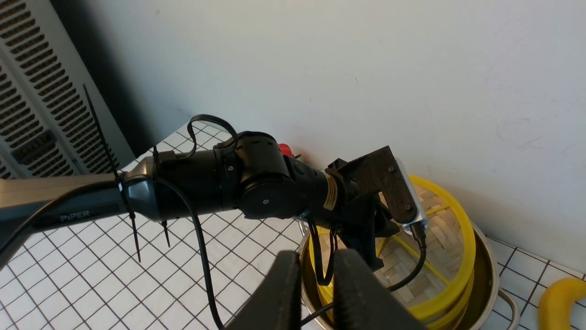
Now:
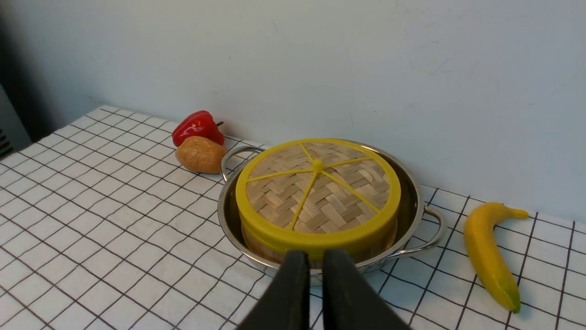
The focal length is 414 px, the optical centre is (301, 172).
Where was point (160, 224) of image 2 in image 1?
[244, 263]
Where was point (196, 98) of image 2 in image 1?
[276, 128]
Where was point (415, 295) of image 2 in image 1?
out of view
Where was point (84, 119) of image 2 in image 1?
[175, 135]
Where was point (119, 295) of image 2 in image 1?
out of view
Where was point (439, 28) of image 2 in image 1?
[531, 109]
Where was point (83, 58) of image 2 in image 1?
[174, 78]
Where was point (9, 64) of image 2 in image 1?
[108, 72]
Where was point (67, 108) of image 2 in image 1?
[159, 116]
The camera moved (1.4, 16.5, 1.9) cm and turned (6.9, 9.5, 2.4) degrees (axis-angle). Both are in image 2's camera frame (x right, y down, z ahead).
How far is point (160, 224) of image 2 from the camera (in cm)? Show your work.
In image 1: (244, 263)
Lens distortion: small
With the camera's turn undone = (244, 263) rotated by (-6.9, -9.5, -2.4) degrees = (174, 326)
Disparity in y = 326 − 224 = 102 px
Pixels from centre = 326 − 172 = 154 px
Depth = (focal length × move down − pixels from centre × move ahead) / disparity = (414 × 16.5 − 154 × 1.9) / 102 = (6831 − 292.6) / 102 = 6538.4 / 102 = 64.1 cm
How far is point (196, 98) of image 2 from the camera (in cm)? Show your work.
In image 1: (276, 128)
Lens distortion: small
With the camera's turn undone = (276, 128) rotated by (-6.9, -9.5, -2.4) degrees = (205, 180)
Disparity in y = 180 − 98 = 82 px
Pixels from centre = 180 − 172 = 8 px
Depth = (focal length × move down − pixels from centre × move ahead) / disparity = (414 × 16.5 − 8 × 1.9) / 82 = (6831 − 15.2) / 82 = 6815.8 / 82 = 83.1 cm
